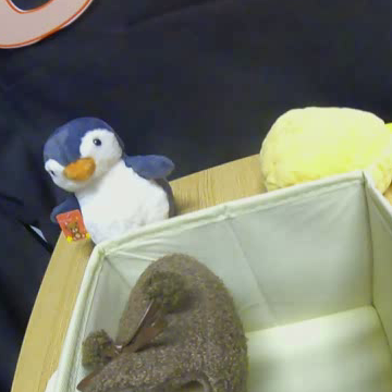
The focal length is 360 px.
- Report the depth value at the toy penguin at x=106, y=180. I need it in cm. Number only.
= 44.0
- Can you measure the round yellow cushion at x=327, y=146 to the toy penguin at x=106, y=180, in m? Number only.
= 0.262
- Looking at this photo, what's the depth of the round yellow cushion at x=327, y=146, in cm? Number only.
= 35.4
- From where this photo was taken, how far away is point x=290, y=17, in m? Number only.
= 0.515
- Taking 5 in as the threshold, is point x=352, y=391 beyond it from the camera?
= Yes
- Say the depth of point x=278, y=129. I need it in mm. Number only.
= 419
